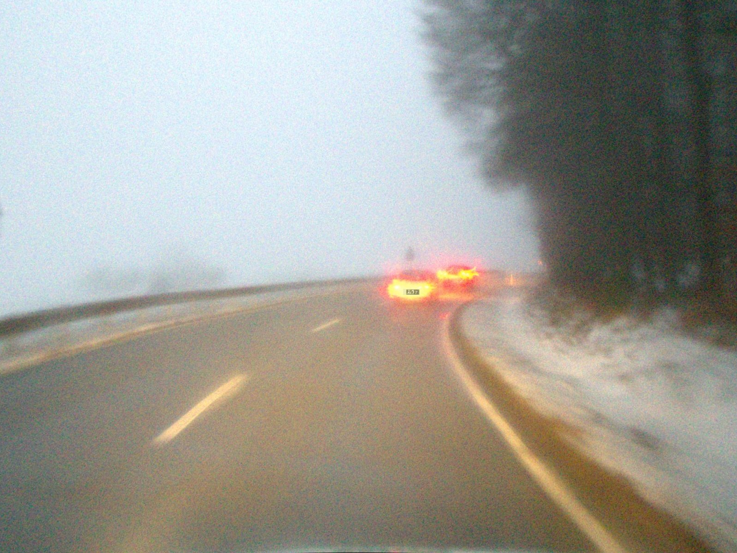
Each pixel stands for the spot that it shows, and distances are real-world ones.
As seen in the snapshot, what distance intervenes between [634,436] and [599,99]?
1869 centimetres

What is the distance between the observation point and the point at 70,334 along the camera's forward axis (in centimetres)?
1449

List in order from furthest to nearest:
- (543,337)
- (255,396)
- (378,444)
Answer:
1. (543,337)
2. (255,396)
3. (378,444)

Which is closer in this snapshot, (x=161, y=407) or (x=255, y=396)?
(x=161, y=407)

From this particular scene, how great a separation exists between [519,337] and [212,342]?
855cm

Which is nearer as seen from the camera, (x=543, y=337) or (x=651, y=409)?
(x=651, y=409)

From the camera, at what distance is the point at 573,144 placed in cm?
2390

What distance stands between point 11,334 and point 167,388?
3900mm

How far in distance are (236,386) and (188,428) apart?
8.24 feet

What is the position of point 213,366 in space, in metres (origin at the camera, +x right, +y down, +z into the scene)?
(-2.42, 1.34, 11.58)

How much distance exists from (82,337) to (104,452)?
9362 millimetres

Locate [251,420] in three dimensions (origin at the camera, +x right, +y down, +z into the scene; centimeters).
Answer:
(-119, 140, 757)

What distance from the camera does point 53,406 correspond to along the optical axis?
809 cm

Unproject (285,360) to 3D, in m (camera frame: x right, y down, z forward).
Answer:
(-1.38, 1.34, 12.40)

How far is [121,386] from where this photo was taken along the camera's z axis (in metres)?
9.51

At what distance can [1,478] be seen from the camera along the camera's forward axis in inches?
212

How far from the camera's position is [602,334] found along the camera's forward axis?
1588cm

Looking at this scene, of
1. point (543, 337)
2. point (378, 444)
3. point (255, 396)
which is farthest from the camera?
point (543, 337)

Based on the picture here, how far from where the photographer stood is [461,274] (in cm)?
4236

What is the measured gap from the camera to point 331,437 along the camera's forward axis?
6.93 metres

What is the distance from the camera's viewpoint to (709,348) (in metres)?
12.5

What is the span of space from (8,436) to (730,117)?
39.6 ft
